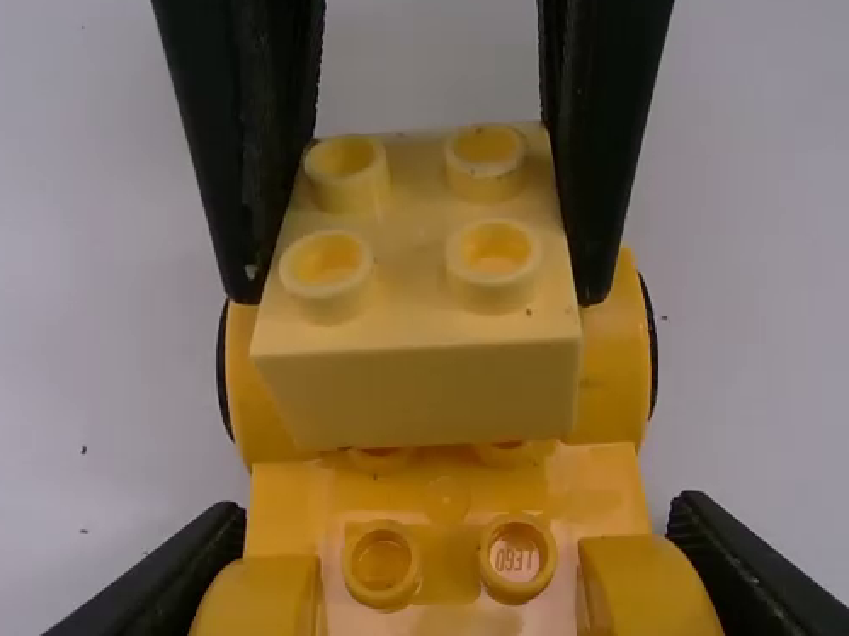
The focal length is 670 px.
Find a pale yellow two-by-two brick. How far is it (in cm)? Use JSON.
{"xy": [419, 388], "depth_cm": 6.9}
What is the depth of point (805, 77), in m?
0.16
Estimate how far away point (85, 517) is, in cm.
10.4
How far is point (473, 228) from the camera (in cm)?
6.9
